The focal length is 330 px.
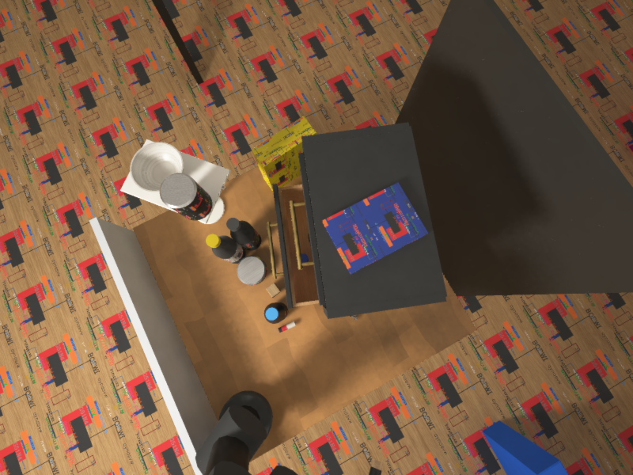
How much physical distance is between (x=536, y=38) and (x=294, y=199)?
202.9 centimetres

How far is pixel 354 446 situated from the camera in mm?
1575

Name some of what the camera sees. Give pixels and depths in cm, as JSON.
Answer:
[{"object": "bowl", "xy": [155, 165], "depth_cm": 77.4}, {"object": "book", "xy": [374, 227], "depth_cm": 64.6}, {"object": "bottle", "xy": [275, 312], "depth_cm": 79.9}]

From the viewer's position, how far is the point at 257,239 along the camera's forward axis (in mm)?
938

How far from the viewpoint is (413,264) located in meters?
0.64

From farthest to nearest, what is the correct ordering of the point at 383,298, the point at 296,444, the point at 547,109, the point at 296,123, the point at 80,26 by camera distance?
1. the point at 80,26
2. the point at 296,444
3. the point at 296,123
4. the point at 547,109
5. the point at 383,298

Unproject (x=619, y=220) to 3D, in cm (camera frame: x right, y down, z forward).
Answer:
(60.5, -3.4, 65.8)

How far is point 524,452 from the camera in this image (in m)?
1.32

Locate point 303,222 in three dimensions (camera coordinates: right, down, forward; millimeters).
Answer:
(-39, -46, 991)

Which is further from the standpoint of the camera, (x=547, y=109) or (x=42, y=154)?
(x=42, y=154)

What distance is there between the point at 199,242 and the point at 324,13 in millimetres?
1768

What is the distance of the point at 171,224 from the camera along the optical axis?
3.314 feet

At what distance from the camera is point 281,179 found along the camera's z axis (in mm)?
970

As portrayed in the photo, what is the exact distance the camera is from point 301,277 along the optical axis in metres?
0.96

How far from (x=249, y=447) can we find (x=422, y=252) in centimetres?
54.8

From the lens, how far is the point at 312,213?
68.3 cm

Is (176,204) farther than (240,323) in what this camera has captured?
No

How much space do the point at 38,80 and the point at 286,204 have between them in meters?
1.97
